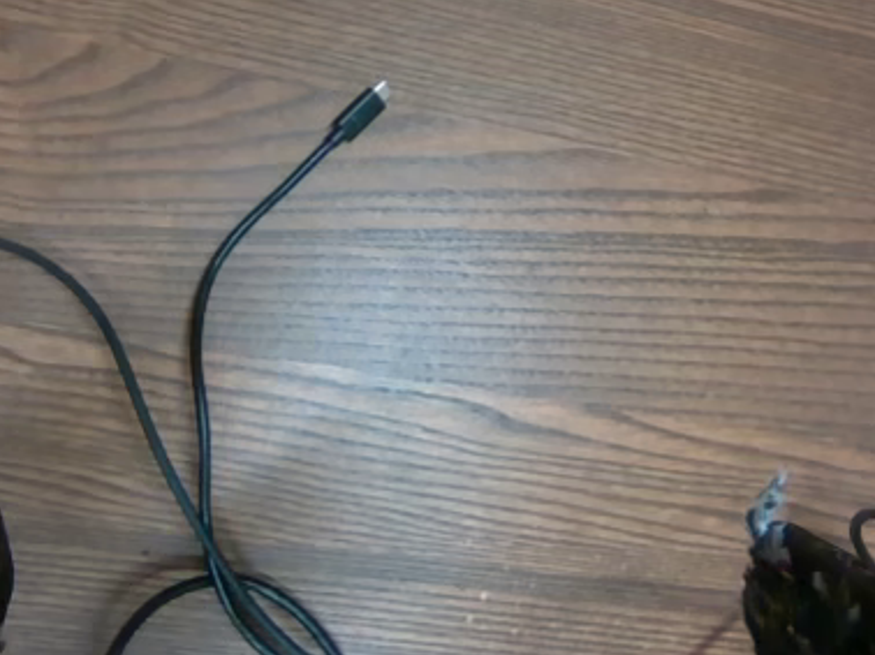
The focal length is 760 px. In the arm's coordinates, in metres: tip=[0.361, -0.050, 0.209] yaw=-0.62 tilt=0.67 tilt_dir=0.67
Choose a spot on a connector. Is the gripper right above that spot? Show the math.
Connector: at (359, 112)
Spot straight below the gripper: (271, 461)
Error right in the picture ≈ 0.033 m
Error up in the picture ≈ 0.151 m
Picture right, in the arm's axes = (cos(yaw), sin(yaw)) = (cos(-0.62), sin(-0.62)) = (0.814, -0.581)
Picture up, in the arm's axes = (-sin(yaw), cos(yaw)) = (0.581, 0.814)
Move = error right × picture right + error up × picture up = 0.033 × (0.814, -0.581) + 0.151 × (0.581, 0.814) = (0.115, 0.104) m
Target = tip + move = (0.361, -0.050) + (0.115, 0.104) = (0.476, 0.054) m
Distance to move = √(0.115² + 0.104²) = 0.155 m
Lined up (within 0.02 m)? 0.155 ≥ 0.02, so no
